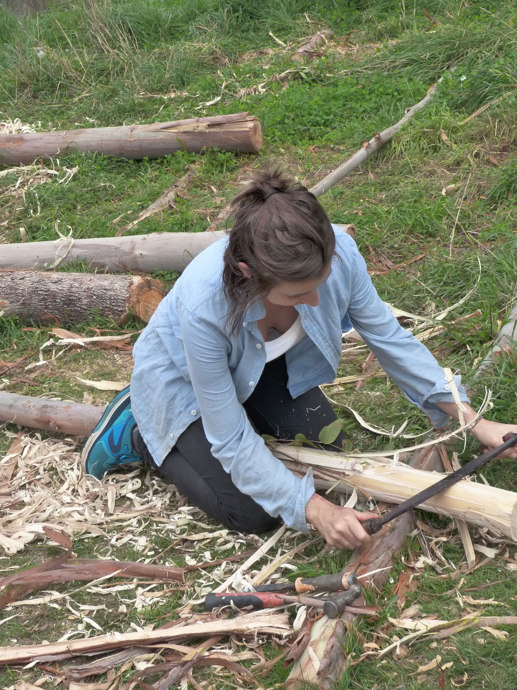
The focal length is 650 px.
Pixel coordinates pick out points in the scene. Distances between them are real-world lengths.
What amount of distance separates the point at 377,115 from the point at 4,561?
4.78 m

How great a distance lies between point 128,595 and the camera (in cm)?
256

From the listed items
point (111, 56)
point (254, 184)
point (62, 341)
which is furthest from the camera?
point (111, 56)

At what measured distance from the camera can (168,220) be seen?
517 cm

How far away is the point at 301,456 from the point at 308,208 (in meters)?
1.14

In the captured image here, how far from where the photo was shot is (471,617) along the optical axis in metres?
2.13

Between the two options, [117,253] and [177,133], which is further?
[177,133]

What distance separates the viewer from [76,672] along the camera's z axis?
225cm

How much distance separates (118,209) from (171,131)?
0.99 metres

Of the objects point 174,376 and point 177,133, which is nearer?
point 174,376

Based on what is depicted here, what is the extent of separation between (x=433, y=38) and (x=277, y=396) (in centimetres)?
492

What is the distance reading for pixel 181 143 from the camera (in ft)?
19.7

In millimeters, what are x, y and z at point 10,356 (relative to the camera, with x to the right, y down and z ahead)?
(-1637, 77, 4309)

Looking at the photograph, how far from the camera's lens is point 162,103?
7180 mm

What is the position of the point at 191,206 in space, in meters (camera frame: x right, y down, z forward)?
(-0.56, -1.15, 5.45)

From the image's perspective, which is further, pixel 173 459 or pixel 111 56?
pixel 111 56

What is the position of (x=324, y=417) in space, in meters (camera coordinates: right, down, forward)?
(0.30, 0.33, 2.97)

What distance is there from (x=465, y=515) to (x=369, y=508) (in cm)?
40

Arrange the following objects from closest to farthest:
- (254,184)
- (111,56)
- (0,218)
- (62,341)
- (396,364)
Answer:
(254,184)
(396,364)
(62,341)
(0,218)
(111,56)

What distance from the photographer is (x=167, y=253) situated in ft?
14.9

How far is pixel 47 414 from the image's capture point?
340 centimetres

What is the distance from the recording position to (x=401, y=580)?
7.56 ft

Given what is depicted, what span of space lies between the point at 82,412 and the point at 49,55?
621 centimetres
